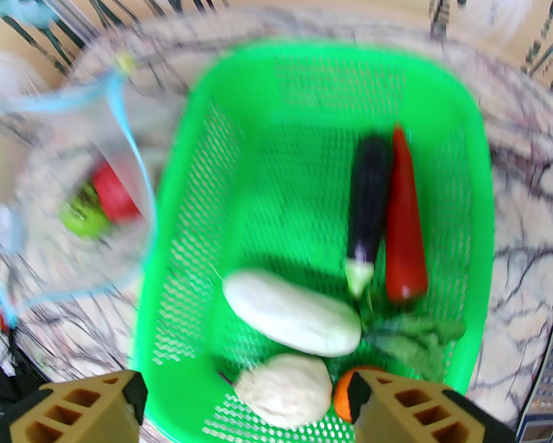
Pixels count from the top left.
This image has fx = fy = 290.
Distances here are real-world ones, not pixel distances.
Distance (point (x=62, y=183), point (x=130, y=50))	279 mm.
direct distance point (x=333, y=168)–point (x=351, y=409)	249 mm.
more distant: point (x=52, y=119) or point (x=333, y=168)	Point (x=52, y=119).
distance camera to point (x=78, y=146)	414 mm.
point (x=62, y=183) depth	407 mm.
